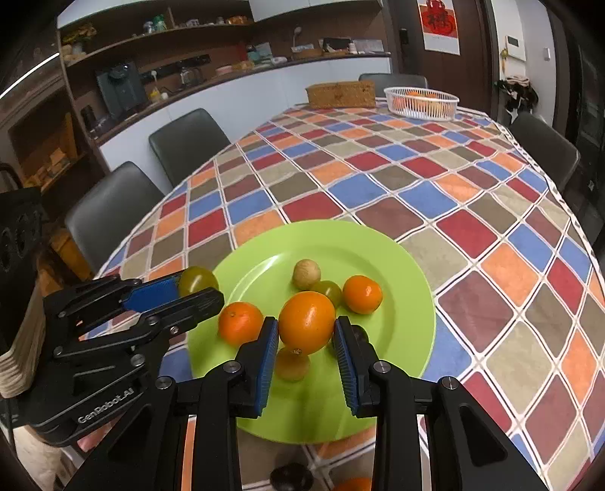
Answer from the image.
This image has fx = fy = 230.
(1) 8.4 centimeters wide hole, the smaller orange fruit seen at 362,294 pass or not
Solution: yep
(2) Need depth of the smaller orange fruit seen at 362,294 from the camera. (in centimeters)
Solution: roughly 18.0 centimeters
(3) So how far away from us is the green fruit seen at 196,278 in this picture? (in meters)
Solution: roughly 0.146 meters
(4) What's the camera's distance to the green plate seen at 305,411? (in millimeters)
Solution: roughly 140 millimeters
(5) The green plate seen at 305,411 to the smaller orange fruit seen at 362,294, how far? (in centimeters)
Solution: roughly 10.0 centimeters
